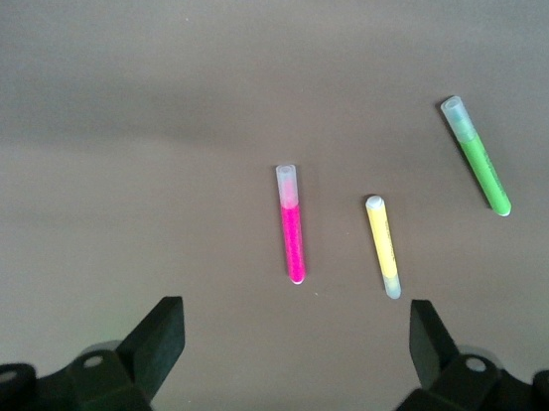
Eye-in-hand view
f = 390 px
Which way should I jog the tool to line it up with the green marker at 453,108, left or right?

Right

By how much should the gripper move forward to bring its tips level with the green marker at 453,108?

13.3 cm

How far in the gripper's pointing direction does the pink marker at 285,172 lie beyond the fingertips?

15.1 cm

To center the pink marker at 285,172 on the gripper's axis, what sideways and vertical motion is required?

Left: 1.8 cm; up: 5.3 cm

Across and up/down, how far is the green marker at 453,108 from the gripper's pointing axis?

Right: 11.0 cm; up: 10.2 cm

